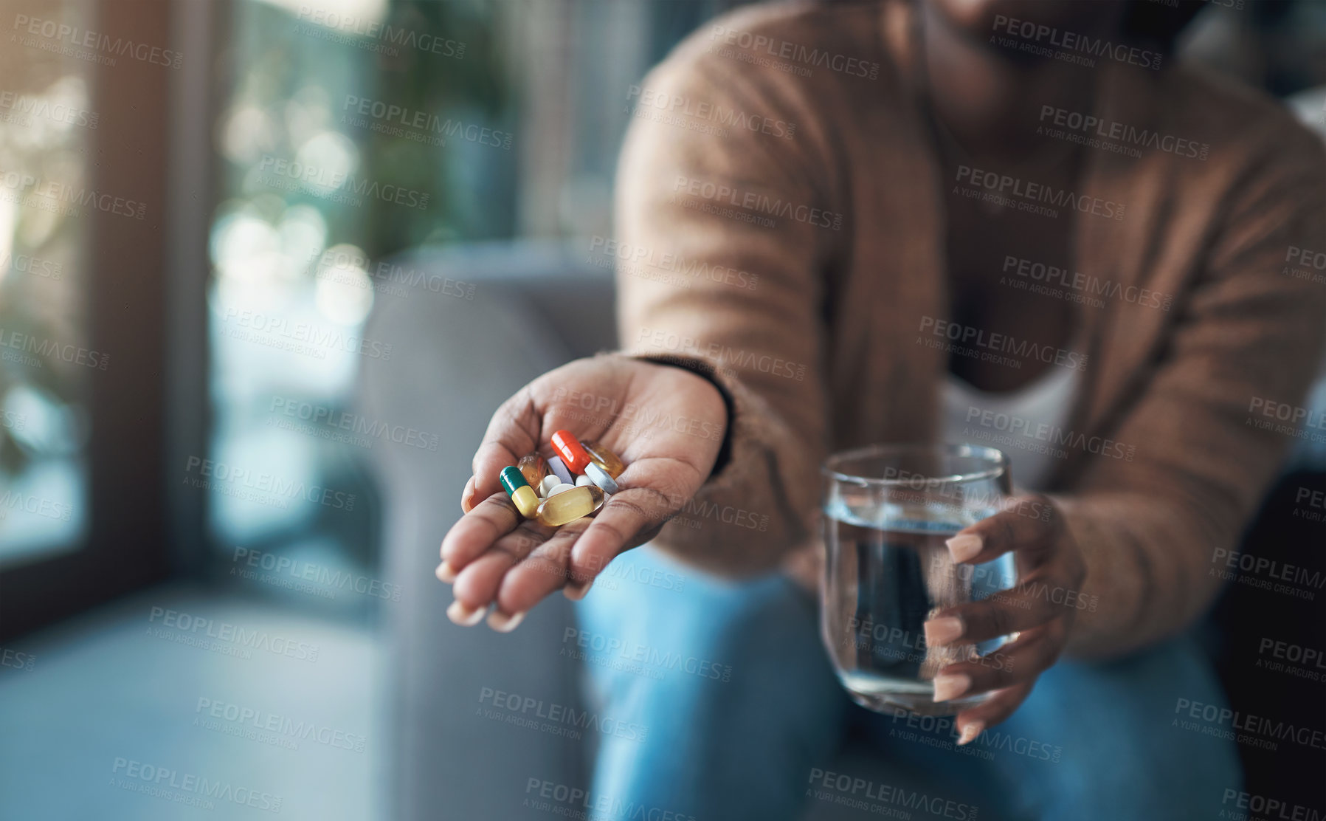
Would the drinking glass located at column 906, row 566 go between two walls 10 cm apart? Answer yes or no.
yes

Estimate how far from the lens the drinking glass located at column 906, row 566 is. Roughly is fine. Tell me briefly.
The drinking glass located at column 906, row 566 sits about 40 cm away.

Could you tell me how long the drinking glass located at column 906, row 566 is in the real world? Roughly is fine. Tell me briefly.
I'd guess 10 cm.

